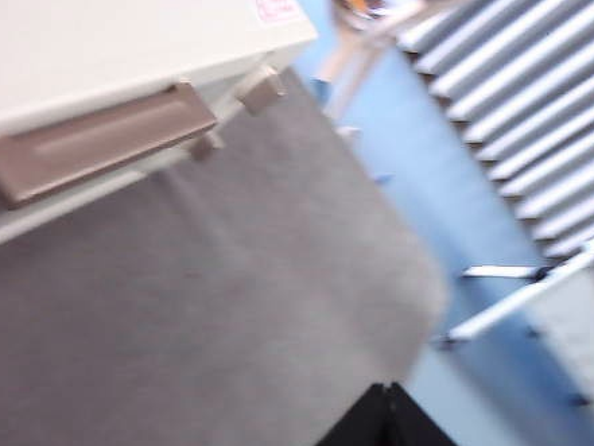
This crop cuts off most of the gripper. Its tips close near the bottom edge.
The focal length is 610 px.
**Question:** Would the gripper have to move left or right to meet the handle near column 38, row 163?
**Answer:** left

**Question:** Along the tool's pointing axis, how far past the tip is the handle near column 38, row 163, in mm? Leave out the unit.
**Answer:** 147

